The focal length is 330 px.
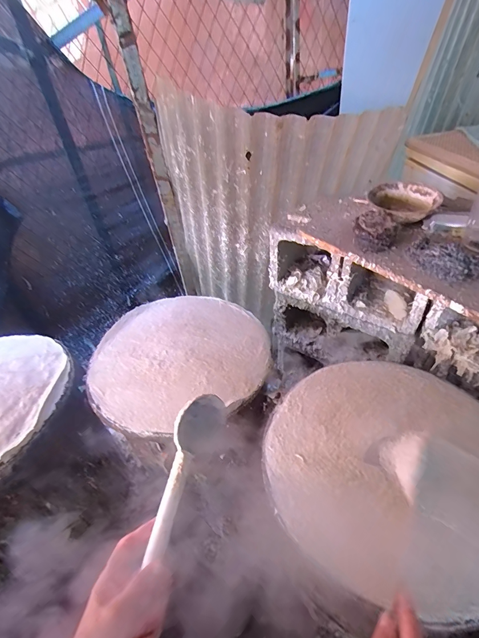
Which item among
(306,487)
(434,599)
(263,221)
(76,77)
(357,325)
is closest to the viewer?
(434,599)

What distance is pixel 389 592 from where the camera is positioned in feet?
1.29

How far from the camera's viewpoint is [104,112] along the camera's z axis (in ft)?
4.34

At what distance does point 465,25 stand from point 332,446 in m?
1.44

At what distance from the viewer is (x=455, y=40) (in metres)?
1.12

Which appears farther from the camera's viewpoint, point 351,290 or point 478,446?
point 351,290

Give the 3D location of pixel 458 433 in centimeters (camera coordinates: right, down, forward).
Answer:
(34.3, 18.0, 52.0)

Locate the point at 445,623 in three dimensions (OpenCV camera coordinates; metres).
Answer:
(0.231, 0.343, 0.374)

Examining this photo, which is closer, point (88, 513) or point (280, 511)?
point (280, 511)

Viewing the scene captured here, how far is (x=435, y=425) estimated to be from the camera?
526 mm

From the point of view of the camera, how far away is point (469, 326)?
2.318ft

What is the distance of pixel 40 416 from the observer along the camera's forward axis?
61.6cm

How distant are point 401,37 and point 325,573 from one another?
6.292ft

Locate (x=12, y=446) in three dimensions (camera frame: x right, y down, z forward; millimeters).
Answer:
(-393, 221, 575)

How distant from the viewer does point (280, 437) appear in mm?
557

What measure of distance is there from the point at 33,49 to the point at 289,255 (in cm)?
123.3

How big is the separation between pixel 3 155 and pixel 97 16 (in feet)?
2.17

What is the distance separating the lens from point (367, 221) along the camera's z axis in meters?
0.65

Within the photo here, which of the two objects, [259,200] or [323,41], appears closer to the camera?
[259,200]

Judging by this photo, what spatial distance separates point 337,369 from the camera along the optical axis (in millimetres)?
648

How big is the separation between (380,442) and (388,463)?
0.03 meters

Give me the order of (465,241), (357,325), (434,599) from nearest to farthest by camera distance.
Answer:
1. (434,599)
2. (465,241)
3. (357,325)

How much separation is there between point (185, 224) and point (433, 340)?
828 mm
